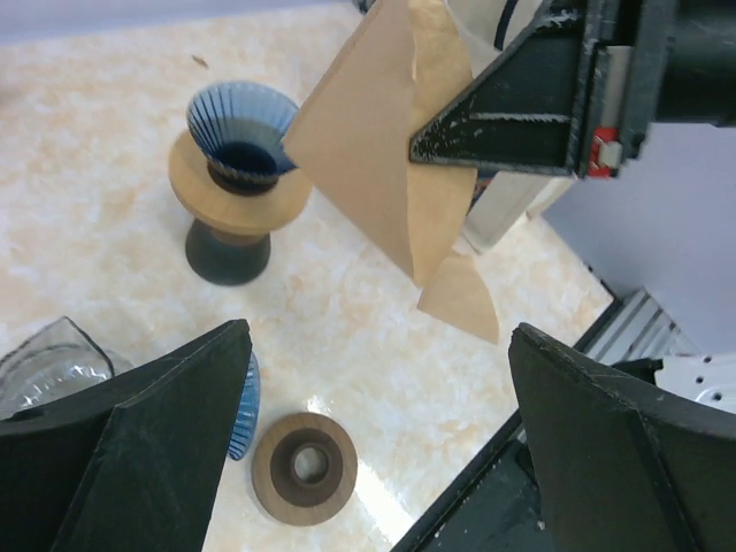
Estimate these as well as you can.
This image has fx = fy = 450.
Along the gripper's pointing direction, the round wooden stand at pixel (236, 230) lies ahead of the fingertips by 182 millimeters.
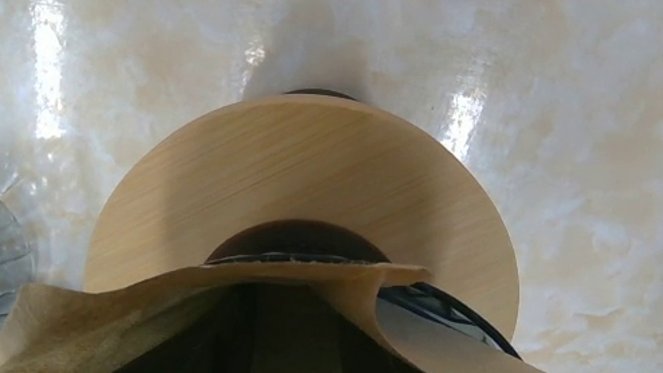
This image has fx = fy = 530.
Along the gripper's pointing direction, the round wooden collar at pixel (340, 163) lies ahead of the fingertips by 8 millimeters.
